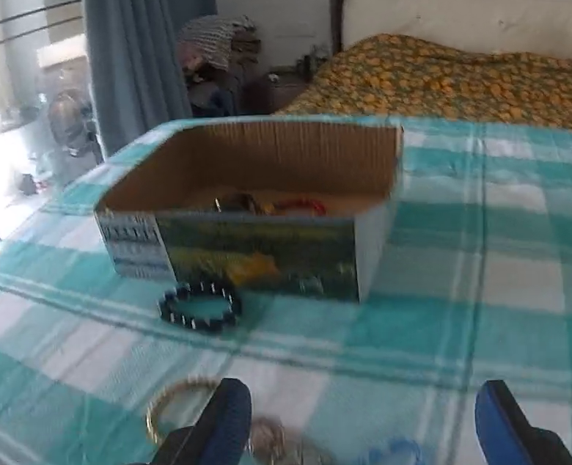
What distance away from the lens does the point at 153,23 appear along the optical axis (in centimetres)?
189.3

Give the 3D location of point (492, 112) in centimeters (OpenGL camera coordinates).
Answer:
(82.5, 50.7, -166.1)

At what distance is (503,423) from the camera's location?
0.280ft

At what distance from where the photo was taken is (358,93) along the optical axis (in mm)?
1998

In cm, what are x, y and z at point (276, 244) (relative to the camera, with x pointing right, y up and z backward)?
(-0.8, -1.0, -37.1)

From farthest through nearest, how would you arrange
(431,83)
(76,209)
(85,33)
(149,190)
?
(431,83), (85,33), (76,209), (149,190)

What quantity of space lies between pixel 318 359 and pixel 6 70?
11.155 ft

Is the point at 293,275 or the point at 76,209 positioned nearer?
the point at 293,275

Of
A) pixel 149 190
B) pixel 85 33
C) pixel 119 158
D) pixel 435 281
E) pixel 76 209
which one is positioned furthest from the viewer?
pixel 85 33

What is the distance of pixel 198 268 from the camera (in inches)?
16.47

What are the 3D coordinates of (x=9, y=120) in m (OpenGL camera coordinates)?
(-1.934, 0.787, -2.629)

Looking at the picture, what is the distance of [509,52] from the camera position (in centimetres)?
196.5

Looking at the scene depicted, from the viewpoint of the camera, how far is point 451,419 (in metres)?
0.26

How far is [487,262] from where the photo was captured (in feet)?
1.31

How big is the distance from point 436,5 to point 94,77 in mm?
1700

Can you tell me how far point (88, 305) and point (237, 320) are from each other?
171 mm

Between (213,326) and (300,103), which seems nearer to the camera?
(213,326)

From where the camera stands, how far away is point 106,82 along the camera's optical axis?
1.83 meters

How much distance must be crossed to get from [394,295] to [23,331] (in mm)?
377

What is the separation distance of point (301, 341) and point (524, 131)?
0.59 m

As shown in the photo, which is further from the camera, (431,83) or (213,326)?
(431,83)

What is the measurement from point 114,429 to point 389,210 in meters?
0.28

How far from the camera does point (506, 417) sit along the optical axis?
0.09m
